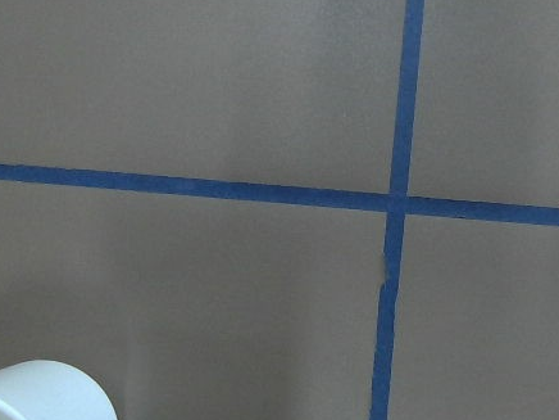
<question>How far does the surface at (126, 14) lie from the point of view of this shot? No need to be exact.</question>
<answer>Close to 35 centimeters.</answer>
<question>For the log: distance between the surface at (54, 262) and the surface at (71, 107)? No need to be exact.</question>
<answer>Around 9 centimeters.</answer>
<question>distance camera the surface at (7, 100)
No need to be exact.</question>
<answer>36 centimeters from the camera.</answer>
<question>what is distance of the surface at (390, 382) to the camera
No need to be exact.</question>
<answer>About 32 centimeters.</answer>
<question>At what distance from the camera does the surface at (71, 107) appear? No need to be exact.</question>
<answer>Approximately 35 centimeters.</answer>
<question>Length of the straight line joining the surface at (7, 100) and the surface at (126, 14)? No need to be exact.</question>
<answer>It's about 9 centimeters.</answer>
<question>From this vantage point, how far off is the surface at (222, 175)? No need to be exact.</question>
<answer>Close to 34 centimeters.</answer>
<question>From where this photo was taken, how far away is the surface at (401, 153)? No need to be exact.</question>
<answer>Somewhere near 33 centimeters.</answer>
